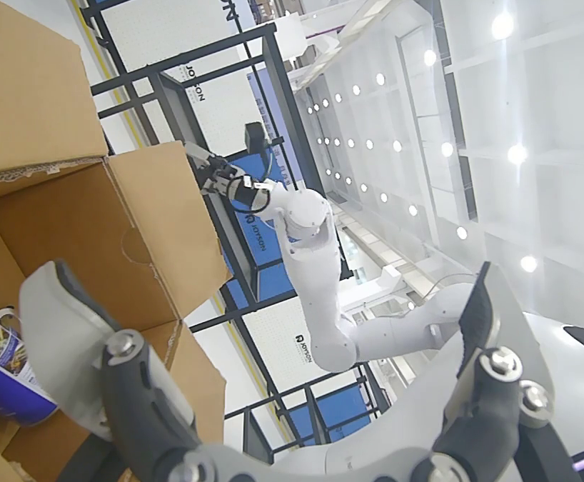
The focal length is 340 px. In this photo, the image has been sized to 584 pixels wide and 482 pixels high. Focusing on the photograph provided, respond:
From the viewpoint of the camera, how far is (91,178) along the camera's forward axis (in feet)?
1.348

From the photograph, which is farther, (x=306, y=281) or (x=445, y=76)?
(x=445, y=76)

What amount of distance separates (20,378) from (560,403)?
0.552 m

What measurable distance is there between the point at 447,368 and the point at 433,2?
21.115 ft

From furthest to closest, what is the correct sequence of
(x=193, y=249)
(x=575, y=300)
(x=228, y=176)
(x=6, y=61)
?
(x=575, y=300), (x=228, y=176), (x=193, y=249), (x=6, y=61)

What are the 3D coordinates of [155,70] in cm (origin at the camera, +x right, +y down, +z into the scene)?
(-36.3, -45.3, 92.9)

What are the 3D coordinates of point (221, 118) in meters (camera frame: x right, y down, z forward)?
(-0.597, -1.044, 2.967)

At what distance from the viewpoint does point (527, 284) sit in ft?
16.997

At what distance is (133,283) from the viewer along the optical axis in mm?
455

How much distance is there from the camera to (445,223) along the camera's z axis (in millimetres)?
6514

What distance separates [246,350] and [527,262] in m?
4.430

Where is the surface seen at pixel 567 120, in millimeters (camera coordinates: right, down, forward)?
(3445, -1524, 3982)

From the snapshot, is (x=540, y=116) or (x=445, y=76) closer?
(x=540, y=116)

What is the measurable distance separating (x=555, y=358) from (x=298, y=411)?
3543 mm

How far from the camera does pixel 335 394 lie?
3.572 meters

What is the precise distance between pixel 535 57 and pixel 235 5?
376.8 centimetres

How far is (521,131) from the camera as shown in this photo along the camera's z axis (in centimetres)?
457.2

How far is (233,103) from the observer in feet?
9.628

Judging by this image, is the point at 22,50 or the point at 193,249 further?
the point at 193,249

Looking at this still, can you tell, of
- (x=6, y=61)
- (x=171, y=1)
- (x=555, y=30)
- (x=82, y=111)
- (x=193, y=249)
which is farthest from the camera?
(x=555, y=30)

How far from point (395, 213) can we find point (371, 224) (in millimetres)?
654

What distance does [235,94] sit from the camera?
291.8cm

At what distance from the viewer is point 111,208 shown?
424 millimetres
